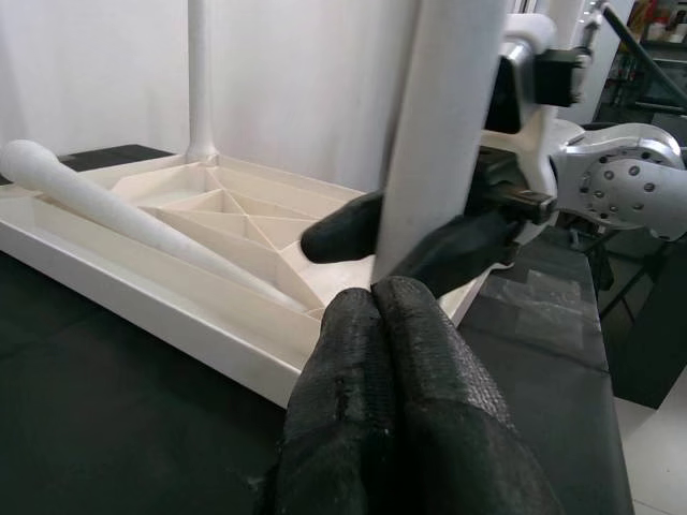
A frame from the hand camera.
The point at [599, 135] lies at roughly 25 cm from the camera.
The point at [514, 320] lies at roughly 40 cm from the camera.
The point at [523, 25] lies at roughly 18 cm from the camera.
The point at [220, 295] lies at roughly 31 cm from the camera.
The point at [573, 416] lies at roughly 30 cm from the camera.
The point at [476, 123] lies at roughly 16 cm from the camera.
